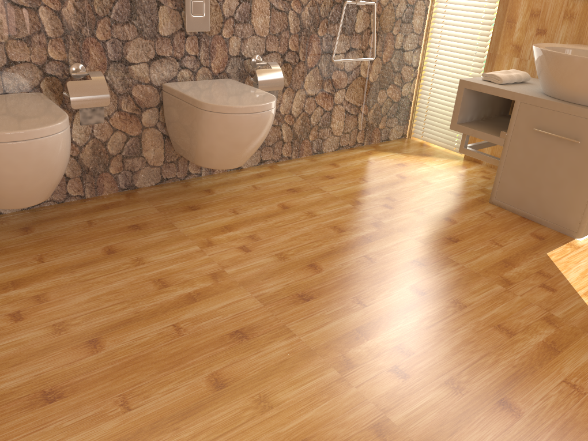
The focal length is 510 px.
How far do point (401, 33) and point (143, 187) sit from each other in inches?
72.3

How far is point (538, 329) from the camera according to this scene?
1.71 m

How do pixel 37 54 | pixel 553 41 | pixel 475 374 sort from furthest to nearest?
pixel 553 41, pixel 37 54, pixel 475 374

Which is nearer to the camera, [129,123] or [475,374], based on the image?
[475,374]

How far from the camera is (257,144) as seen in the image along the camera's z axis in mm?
2264

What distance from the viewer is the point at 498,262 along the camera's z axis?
2.10 meters

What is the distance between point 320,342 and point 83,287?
0.83m

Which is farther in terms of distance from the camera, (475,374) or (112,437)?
(475,374)

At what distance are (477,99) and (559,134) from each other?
0.56 metres

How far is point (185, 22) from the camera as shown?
230 cm

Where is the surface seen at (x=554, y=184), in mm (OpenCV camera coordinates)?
(1204, -168, 2366)

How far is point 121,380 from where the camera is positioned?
138 centimetres

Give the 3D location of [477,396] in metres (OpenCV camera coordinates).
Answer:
(0.51, 0.49, 1.41)

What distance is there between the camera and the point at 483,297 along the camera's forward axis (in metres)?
1.86

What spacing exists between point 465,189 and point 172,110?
1.61m

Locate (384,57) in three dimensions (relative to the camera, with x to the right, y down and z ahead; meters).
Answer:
(0.56, -1.00, 3.15)

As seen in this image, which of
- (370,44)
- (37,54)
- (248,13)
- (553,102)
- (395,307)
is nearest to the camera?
(395,307)

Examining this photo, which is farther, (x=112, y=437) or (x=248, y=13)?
(x=248, y=13)

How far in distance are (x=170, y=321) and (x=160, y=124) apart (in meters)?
1.15

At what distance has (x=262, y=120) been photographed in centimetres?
215

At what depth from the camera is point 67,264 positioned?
187 cm

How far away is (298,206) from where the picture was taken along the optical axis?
8.08ft

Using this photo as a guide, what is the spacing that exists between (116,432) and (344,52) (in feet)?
7.77
